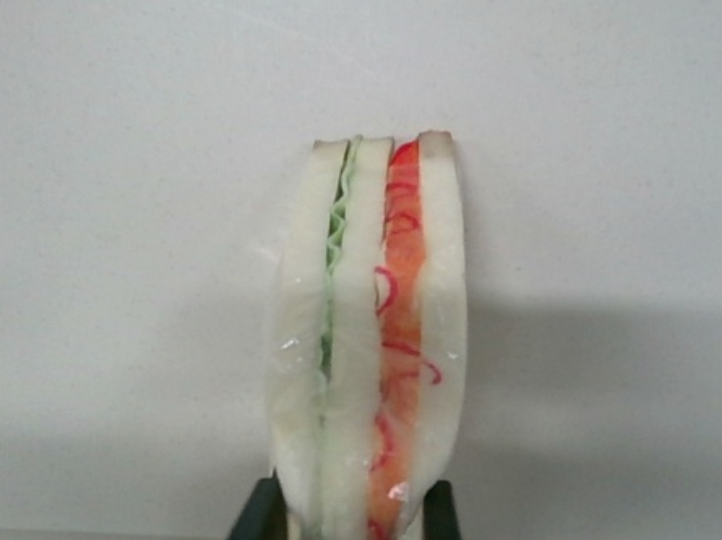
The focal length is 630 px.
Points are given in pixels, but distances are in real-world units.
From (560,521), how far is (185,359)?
5.94 inches

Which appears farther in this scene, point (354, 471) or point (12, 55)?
point (12, 55)

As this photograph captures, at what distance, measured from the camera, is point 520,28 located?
0.204 metres

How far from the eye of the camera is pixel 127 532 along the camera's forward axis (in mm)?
238

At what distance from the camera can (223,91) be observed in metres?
0.212

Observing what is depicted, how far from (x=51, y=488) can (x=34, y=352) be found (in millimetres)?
53

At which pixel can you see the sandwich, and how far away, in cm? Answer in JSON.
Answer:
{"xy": [369, 334], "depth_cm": 15.2}

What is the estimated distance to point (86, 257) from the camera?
0.223 m

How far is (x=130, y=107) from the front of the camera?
0.215m

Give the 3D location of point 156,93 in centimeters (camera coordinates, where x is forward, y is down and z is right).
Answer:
(21.4, -5.7, -6.6)

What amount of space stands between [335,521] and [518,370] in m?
0.100

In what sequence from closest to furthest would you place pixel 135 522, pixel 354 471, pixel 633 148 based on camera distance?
pixel 354 471 → pixel 633 148 → pixel 135 522

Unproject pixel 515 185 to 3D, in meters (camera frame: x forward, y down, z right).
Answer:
(0.211, -0.028, 0.052)

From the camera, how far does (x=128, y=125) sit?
8.49 inches

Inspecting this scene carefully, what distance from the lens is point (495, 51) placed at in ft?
0.673

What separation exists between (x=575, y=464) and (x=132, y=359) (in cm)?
16.5

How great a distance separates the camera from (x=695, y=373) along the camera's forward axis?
216 mm

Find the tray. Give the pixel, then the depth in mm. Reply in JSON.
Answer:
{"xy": [691, 154], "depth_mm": 205}

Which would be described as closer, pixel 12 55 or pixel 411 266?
pixel 411 266
